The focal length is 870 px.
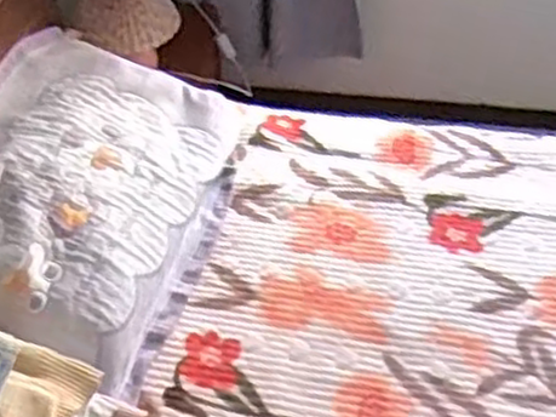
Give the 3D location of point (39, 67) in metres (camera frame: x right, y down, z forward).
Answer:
(-0.430, -0.254, 1.548)

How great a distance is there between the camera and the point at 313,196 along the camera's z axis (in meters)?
1.51

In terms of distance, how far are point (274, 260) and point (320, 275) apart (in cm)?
8.1

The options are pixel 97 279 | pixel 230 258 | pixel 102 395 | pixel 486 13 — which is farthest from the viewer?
pixel 486 13

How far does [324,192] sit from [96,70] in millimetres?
468

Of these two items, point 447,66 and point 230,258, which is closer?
point 230,258

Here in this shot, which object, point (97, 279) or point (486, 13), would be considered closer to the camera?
point (97, 279)

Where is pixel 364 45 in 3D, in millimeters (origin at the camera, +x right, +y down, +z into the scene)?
(201, -383, 2065)

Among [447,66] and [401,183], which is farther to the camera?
[447,66]

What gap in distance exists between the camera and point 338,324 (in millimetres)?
1326

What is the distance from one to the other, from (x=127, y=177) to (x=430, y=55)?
0.97m

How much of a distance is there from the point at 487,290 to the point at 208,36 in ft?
3.25

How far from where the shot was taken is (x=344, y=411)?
1.22 m

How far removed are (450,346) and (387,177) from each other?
1.192 feet

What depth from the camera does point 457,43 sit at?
207.8 centimetres

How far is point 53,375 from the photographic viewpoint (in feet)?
3.64

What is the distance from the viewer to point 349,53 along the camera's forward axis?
82.14 inches

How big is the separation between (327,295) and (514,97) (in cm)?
95.7

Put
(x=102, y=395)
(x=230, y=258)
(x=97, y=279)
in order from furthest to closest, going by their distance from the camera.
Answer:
(x=230, y=258), (x=97, y=279), (x=102, y=395)

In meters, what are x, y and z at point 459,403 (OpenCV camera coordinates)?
(0.253, 0.271, 1.241)

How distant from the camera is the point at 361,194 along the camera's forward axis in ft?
5.00

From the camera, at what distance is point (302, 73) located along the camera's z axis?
2.09 meters

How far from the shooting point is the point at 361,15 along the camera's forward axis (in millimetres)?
2021
